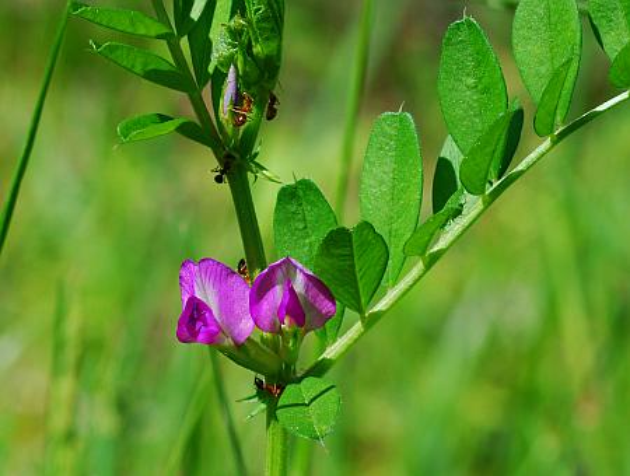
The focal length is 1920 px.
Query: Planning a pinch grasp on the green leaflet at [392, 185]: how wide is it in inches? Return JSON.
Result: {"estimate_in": 0.3}
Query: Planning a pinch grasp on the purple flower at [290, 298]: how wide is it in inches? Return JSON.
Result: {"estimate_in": 0.4}
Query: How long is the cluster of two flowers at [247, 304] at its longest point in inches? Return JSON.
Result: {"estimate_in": 0.8}
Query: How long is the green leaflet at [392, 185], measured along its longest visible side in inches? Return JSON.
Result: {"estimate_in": 0.9}
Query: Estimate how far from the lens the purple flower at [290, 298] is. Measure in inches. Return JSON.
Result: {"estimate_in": 9.5}
